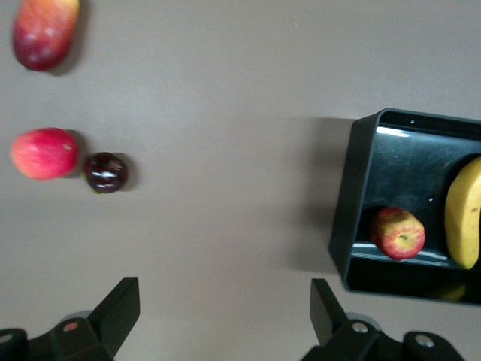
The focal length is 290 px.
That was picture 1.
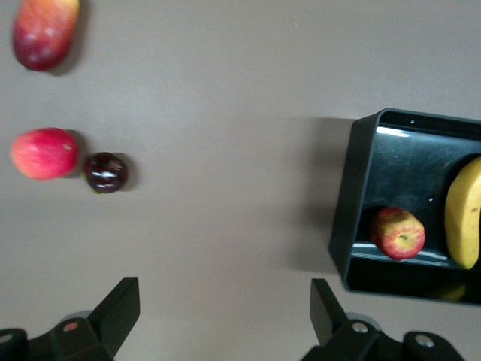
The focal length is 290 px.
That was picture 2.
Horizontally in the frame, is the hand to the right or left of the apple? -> Left.
